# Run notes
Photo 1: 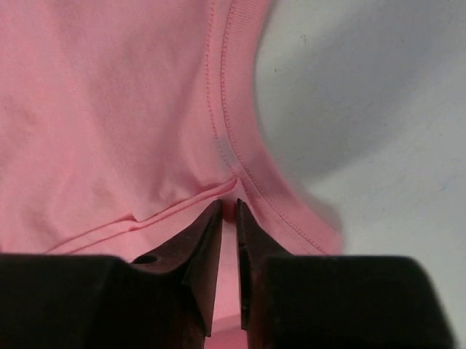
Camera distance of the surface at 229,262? 6.9 inches.
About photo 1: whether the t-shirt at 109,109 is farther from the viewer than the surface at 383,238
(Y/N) N.
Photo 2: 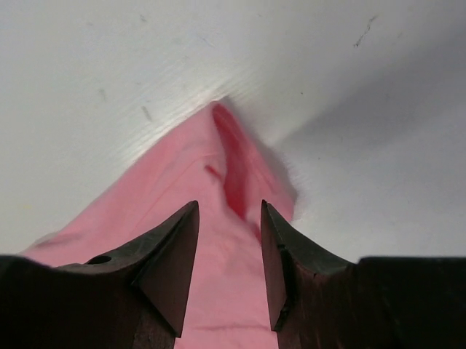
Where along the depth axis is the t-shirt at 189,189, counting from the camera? 8.3 inches.
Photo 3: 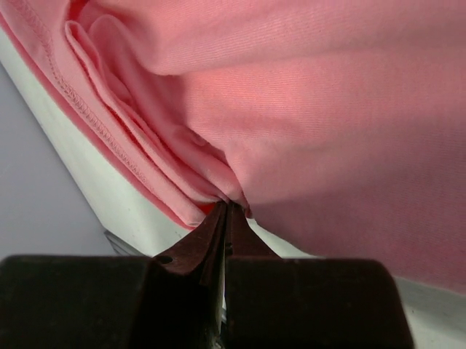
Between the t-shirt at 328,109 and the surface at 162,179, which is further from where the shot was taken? The surface at 162,179.
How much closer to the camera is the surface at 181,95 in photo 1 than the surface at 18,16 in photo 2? 2.9 inches.
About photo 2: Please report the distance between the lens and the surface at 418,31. 6.0 inches.
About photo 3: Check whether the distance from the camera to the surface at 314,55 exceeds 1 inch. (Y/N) Y.
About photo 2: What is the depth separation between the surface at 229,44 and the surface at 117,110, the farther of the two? 1.4 inches.
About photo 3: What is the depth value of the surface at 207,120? 4.7 inches.
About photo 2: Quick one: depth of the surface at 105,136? 8.8 inches.
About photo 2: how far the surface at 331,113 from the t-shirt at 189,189 4.4 inches.
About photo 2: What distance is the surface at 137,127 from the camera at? 8.5 inches.
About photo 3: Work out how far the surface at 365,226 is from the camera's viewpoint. 3.5 inches.
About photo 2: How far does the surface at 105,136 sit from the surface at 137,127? 1.2 inches.
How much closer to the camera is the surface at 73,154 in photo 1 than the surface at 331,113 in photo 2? 1.4 inches.
